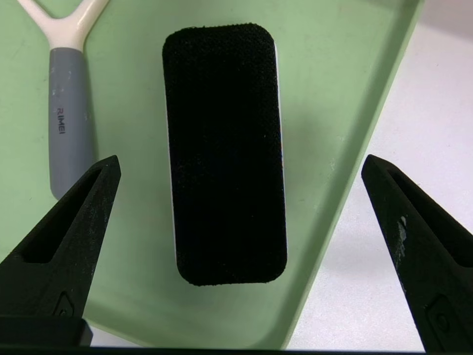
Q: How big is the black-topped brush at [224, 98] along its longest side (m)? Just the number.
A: 0.127
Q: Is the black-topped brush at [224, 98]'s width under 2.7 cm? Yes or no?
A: No.
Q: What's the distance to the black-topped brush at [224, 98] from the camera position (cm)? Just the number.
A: 15.7
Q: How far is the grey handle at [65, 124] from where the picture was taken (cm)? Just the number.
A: 16.8
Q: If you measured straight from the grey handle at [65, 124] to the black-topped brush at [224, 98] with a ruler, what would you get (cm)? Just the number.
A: 8.5
